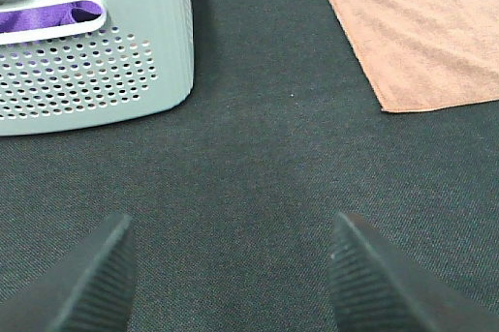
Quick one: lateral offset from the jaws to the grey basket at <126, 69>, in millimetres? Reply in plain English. Compared with the fingertips, the grey basket at <126, 69> sits off to the side by 85 millimetres left.
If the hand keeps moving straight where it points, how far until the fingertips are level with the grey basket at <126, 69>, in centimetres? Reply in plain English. For the fingertips to be even with the grey basket at <126, 69>, the arm must advance 29.9 centimetres.
